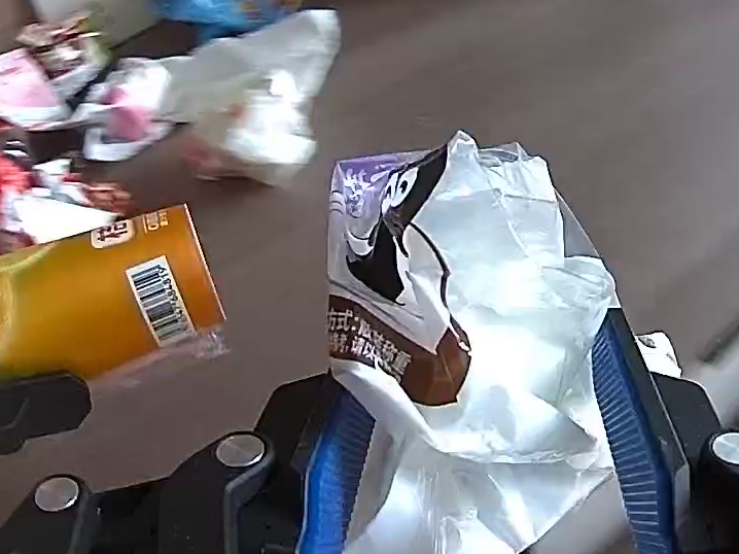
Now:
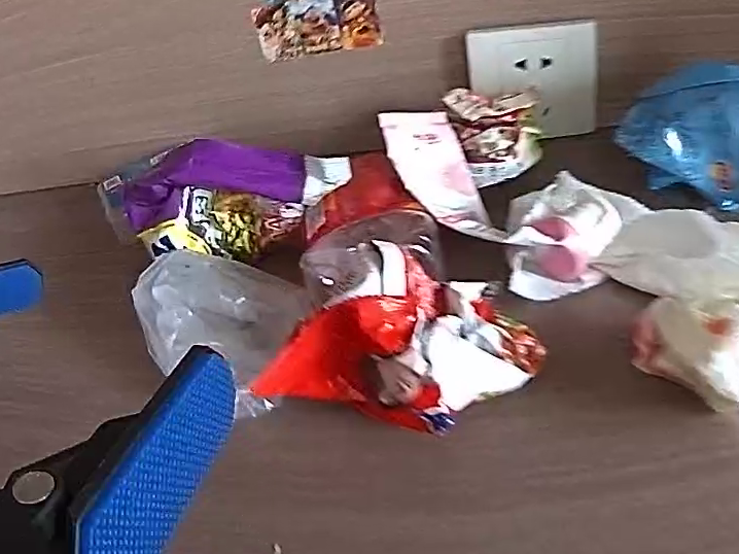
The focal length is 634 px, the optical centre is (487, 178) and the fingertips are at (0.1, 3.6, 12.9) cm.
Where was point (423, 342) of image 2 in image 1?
[12, 208]
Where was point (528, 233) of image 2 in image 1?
[89, 108]
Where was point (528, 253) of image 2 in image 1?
[103, 129]
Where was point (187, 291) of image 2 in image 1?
out of view
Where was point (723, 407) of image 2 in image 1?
[268, 176]
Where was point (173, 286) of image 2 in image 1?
out of view
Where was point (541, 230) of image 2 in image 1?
[101, 102]
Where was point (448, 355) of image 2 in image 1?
[35, 212]
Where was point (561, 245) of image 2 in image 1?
[116, 107]
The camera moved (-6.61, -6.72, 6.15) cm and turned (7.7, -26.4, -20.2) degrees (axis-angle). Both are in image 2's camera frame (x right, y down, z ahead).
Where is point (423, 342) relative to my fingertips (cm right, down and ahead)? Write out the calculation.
Same point in image 1: (12, 208)
Lens distortion: too large to triangulate
Depth by eye ≈ 23.3 cm
Right of the camera ≈ -2.4 cm
Down from the camera ≈ 6.2 cm
From the fingertips = (right, down, depth) - fingertips = (-2.4, 6.2, 23.3) - (0.1, 3.6, 12.9) = (-2.5, 2.6, 10.4) cm
Is that point where the fingertips would close? no
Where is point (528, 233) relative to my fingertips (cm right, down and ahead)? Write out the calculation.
Same point in image 1: (89, 108)
Lens distortion: too large to triangulate
Depth by eye ≈ 30.8 cm
Right of the camera = (x - centre x) * depth / focal length = (528 - 487) * 30.8 / 634 = 2.0 cm
Down from the camera = (y - centre y) * depth / focal length = (233 - 178) * 30.8 / 634 = 2.7 cm
From the fingertips = (right, down, depth) - fingertips = (2.0, 2.7, 30.8) - (0.1, 3.6, 12.9) = (1.9, -0.9, 17.9) cm
Is that point where the fingertips would close? no
